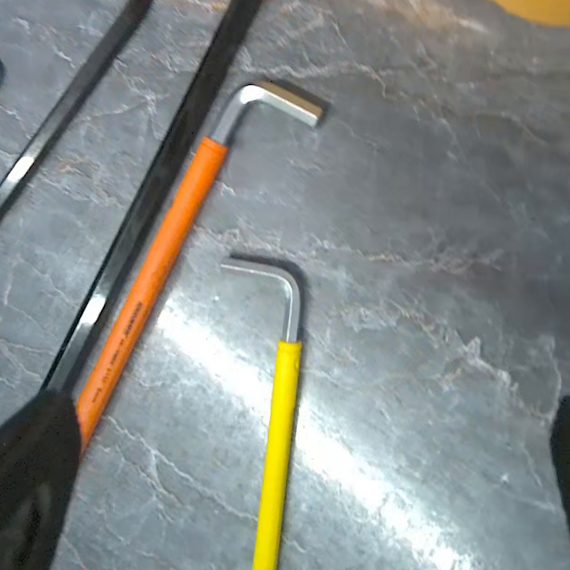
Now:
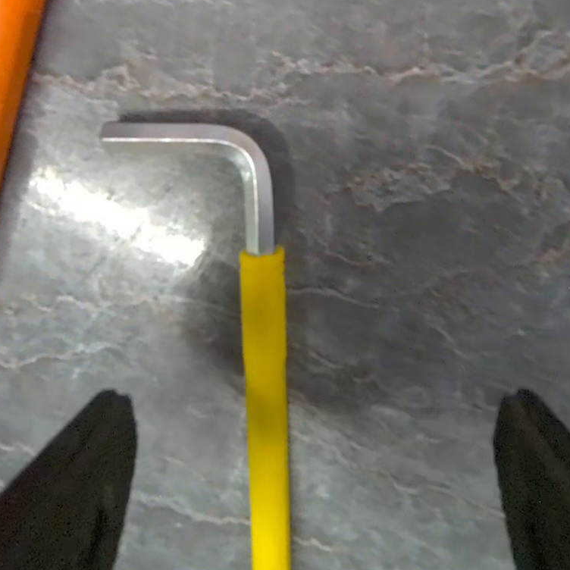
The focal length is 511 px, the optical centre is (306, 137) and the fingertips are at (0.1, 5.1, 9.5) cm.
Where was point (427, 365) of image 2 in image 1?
[374, 433]
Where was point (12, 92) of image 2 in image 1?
[184, 232]
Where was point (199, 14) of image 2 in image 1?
[278, 209]
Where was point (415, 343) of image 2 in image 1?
[369, 417]
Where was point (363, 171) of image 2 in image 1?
[350, 307]
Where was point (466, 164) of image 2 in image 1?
[405, 313]
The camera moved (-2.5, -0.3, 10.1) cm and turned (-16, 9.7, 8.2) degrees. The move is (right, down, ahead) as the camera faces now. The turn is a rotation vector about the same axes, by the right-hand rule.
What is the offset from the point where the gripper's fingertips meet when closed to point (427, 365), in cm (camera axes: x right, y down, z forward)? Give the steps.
Same point in image 1: (374, 433)
Lens distortion: small
With the camera's turn undone = (374, 433) rotated by (16, -9.7, -8.2) degrees = (311, 258)
Disparity in x = 311 - 427 = -116 px
Pixels from centre = 311 - 306 = 5 px
Depth = (focal length * move right - pixels from centre * move ahead) / disparity = (511 * (-2.5) - 5 * 10.1) / (-116) = (-1277.5 - 50.5) / (-116) = -1328 / (-116) = 11.4 cm
Right of the camera: about 2.7 cm
Down from the camera: about 4.8 cm
Offset = (right, down, depth) - fingertips = (2.7, 4.8, 11.4) - (0.1, 5.1, 9.5) = (2.6, -0.3, 1.9) cm
Would closing now pinch that exact spot? no
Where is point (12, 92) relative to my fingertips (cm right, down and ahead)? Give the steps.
Same point in image 1: (184, 232)
Lens distortion: small
With the camera's turn undone = (184, 232) rotated by (16, -9.7, -8.2) degrees = (96, 113)
Disparity in x = 96 - 12 = 84 px
Pixels from centre = 96 - 306 = -210 px
Depth = (focal length * move right - pixels from centre * move ahead) / disparity = (511 * (-2.5) - (-210) * 10.1) / 84 = (-1277.5 - (-2121)) / 84 = 843.5 / 84 = 10.0 cm
Right of the camera = (x - centre x) * depth / focal length = (12 - 306) * 10.0 / 511 = -5.8 cm
Down from the camera = (y - centre y) * depth / focal length = (92 - 137) * 10.0 / 511 = -0.9 cm
Offset = (right, down, depth) - fingertips = (-5.8, -0.9, 10.0) - (0.1, 5.1, 9.5) = (-5.9, -6.0, 0.5) cm
Would closing now pinch that exact spot? no
